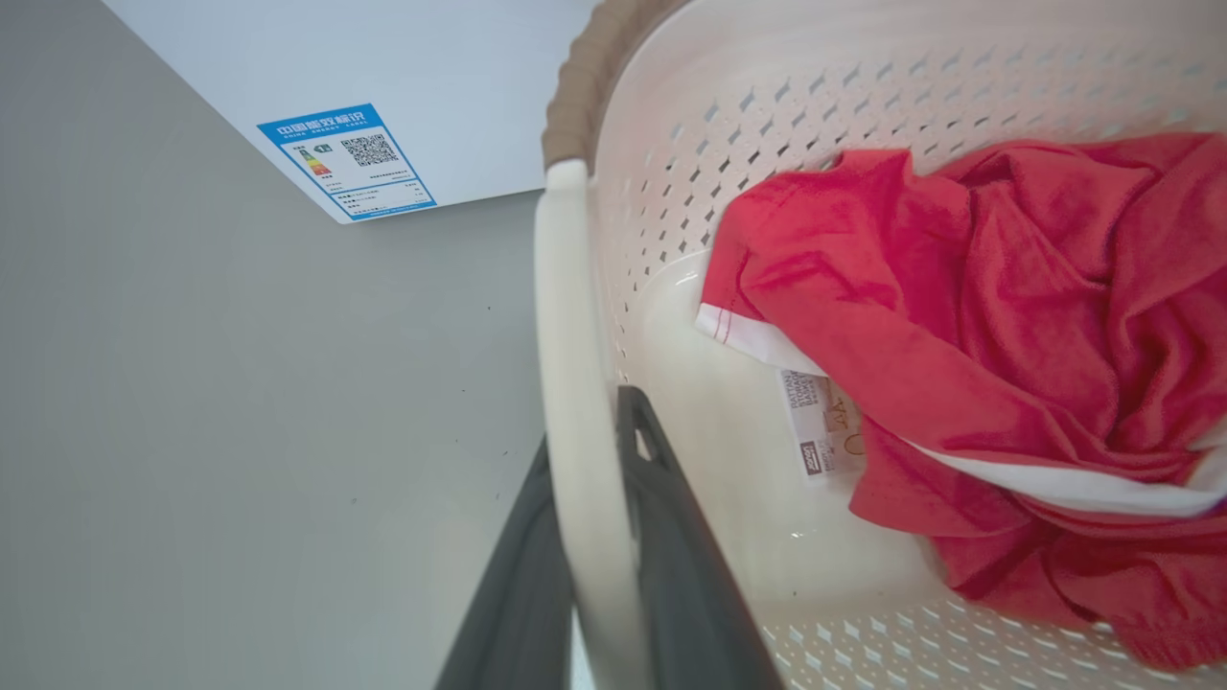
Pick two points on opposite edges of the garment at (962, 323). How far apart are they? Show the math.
Actual size ≈ 18.9 cm
Opposite edges: (962, 158), (962, 594)
Size in pixels = 594 - 158 = 436 px
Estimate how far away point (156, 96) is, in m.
0.248
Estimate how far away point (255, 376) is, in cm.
23.0
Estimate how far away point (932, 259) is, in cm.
20.0
